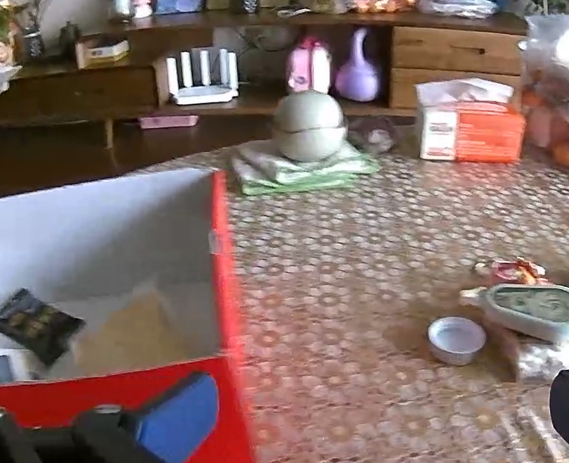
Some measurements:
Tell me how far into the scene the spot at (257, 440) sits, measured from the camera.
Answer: ~31.9 centimetres
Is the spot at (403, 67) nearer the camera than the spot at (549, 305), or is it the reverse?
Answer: the spot at (549, 305)
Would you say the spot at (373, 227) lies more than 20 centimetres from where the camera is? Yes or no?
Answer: yes
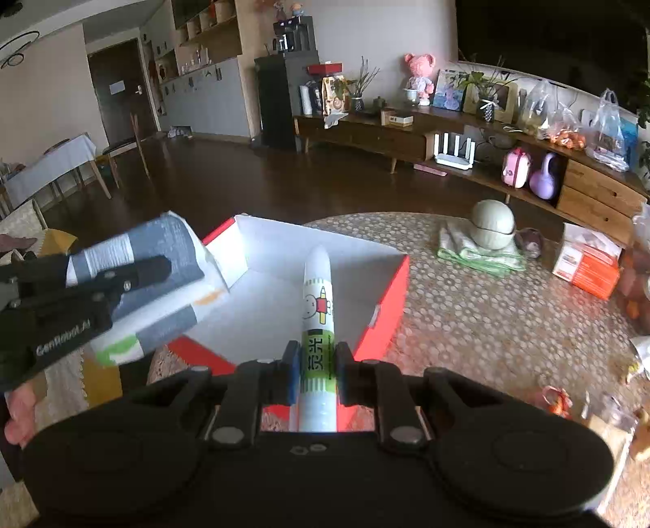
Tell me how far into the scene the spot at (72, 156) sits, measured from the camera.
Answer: ~193.1 centimetres
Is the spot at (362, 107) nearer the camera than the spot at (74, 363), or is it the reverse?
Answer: the spot at (74, 363)
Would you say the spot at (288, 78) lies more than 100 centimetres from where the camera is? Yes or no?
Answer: yes
